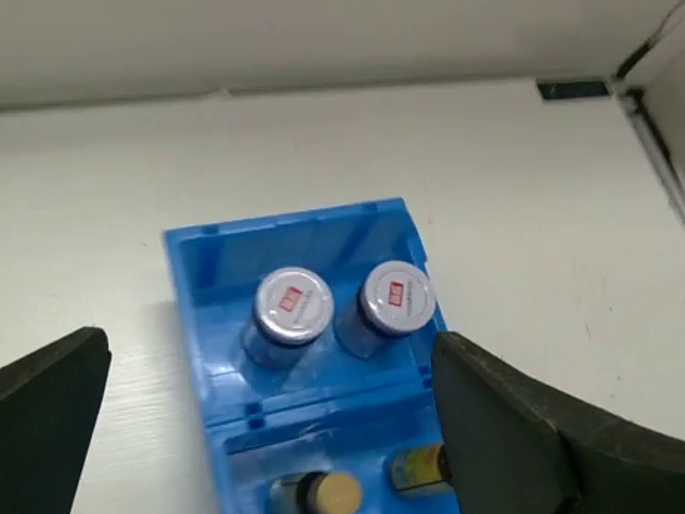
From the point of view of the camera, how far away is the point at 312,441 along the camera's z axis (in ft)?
1.664

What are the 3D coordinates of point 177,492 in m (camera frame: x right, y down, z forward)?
(-0.136, 0.195, 0.463)

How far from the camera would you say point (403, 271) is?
493 mm

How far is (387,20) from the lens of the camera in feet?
2.052

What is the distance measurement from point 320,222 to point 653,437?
1.323 feet

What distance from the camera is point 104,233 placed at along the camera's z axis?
1.758ft

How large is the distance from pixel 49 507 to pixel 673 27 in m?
0.885

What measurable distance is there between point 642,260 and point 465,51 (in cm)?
31.7

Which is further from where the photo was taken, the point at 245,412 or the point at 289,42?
the point at 289,42

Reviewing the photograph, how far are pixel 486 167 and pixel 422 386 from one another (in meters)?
0.338

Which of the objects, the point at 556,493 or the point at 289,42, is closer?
the point at 556,493

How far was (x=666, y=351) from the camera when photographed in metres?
0.655

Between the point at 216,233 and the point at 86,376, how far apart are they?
0.321 metres

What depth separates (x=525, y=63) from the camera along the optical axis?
769 mm

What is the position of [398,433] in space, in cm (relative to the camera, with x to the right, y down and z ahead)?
(5.1, 16.1, 53.3)

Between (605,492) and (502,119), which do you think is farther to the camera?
(502,119)

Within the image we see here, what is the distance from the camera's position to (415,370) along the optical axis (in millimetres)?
446

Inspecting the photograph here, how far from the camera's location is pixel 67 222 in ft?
1.741

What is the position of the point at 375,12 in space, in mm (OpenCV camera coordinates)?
(32, -250, 611)

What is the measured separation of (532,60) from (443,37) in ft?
0.506

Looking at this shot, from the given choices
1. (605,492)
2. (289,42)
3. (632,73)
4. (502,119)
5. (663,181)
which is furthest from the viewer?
(632,73)

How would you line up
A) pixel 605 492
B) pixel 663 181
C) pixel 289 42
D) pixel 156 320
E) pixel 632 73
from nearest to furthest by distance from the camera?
pixel 605 492, pixel 156 320, pixel 289 42, pixel 663 181, pixel 632 73

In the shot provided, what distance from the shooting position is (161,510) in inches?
17.88
